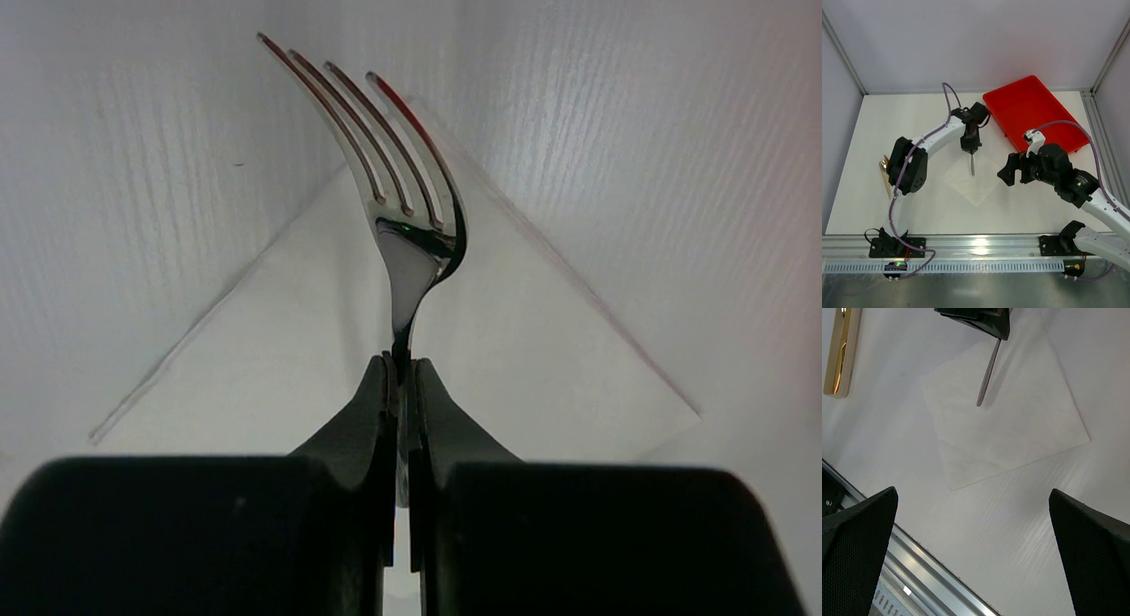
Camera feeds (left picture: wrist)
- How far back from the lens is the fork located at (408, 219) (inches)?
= 4.8
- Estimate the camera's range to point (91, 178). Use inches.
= 6.5
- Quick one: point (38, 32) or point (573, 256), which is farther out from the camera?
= point (573, 256)
